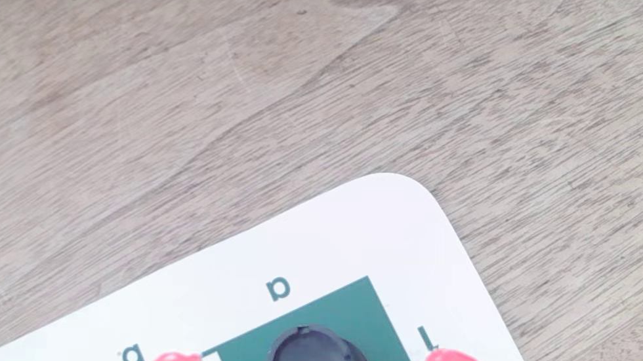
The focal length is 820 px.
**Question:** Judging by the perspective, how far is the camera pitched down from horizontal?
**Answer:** ~68 degrees

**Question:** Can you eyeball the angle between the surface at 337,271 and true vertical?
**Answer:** ~89 degrees

